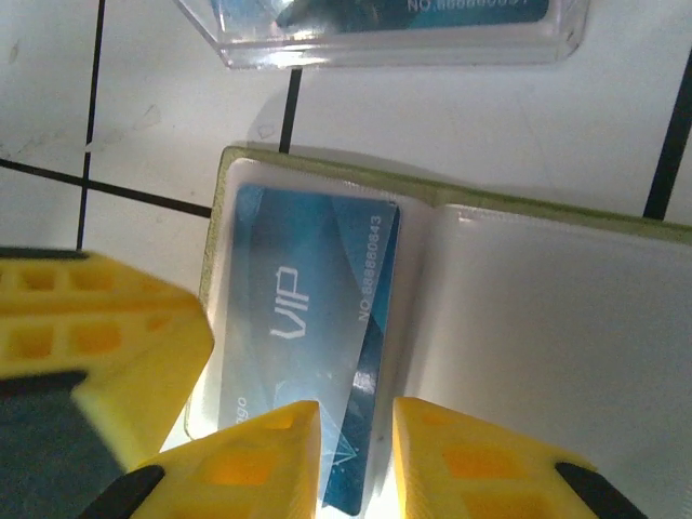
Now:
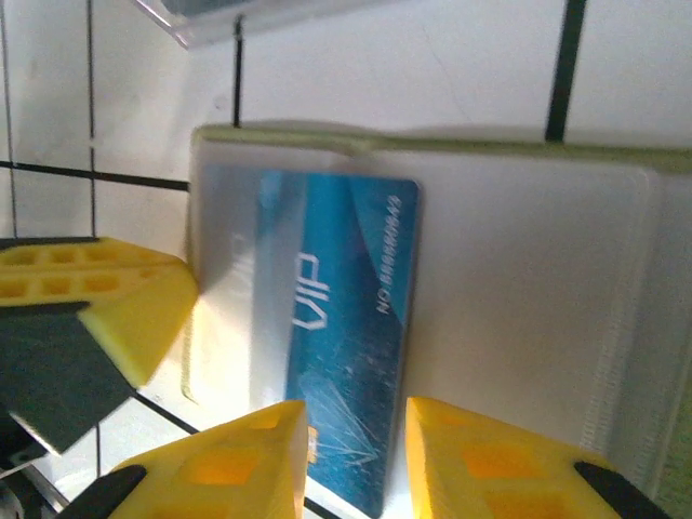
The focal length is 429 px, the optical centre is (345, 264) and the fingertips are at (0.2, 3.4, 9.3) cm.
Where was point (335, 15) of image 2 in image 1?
[417, 65]
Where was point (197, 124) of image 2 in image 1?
[232, 143]
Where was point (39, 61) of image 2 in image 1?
[25, 44]
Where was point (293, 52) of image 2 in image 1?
[362, 92]
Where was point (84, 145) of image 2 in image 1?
[78, 148]
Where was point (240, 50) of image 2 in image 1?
[297, 79]
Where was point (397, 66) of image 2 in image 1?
[482, 125]
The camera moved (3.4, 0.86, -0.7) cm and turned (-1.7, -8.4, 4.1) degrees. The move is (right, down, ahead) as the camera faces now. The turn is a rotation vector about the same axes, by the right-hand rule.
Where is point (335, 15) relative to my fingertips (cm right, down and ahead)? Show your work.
Match in image 1: (417, 65)
Lens distortion: small
Corrected for the turn = (417, 65) rotated by (1.7, 8.4, -4.1) degrees = (469, 35)
Disparity in x = 469 − 335 = 134 px
Pixels from centre = 469 − 345 = 124 px
Depth = (focal length × move right − pixels from centre × move ahead) / disparity = (429 × 3.4 − 124 × (-0.7)) / 134 = (1458.6 − (-86.8)) / 134 = 1545.4 / 134 = 11.5 cm
Right of the camera = (x − centre x) × depth / focal length = (335 − 345) × 11.5 / 429 = -0.3 cm
Down from the camera = (y − centre y) × depth / focal length = (15 − 264) × 11.5 / 429 = -6.7 cm
Offset = (right, down, depth) − fingertips = (-0.3, -6.7, 11.5) − (0.2, 3.4, 9.3) = (-0.5, -10.1, 2.2) cm
If I closed now, would that point be between the fingertips? no
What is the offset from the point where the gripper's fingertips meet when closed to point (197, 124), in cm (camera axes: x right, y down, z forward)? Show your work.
Match in image 1: (232, 143)
Lens distortion: small
Corrected for the turn = (232, 143) rotated by (1.7, 8.4, -4.1) degrees = (288, 139)
Disparity in x = 288 − 197 = 91 px
Pixels from centre = 288 − 345 = -57 px
Depth = (focal length × move right − pixels from centre × move ahead) / disparity = (429 × 3.4 − (-57) × (-0.7)) / 91 = (1458.6 − 39.9) / 91 = 1418.7 / 91 = 15.6 cm
Right of the camera = (x − centre x) × depth / focal length = (197 − 345) × 15.6 / 429 = -5.4 cm
Down from the camera = (y − centre y) × depth / focal length = (124 − 264) × 15.6 / 429 = -5.1 cm
Offset = (right, down, depth) − fingertips = (-5.4, -5.1, 15.6) − (0.2, 3.4, 9.3) = (-5.6, -8.5, 6.3) cm
If I closed now, would that point be between the fingertips? no
